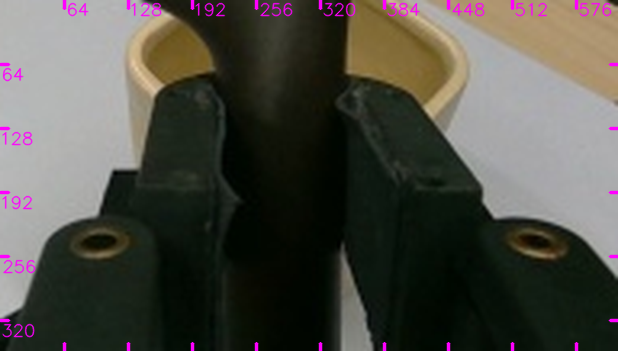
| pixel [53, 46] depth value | 33.2 cm |
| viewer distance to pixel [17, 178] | 29.1 cm |
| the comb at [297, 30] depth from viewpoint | 7.8 cm |
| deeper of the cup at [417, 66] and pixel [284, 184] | the cup at [417, 66] |
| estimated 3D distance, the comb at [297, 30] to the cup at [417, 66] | 15.3 cm |
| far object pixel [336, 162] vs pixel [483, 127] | pixel [483, 127] |
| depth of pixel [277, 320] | 8.6 cm |
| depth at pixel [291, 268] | 8.6 cm |
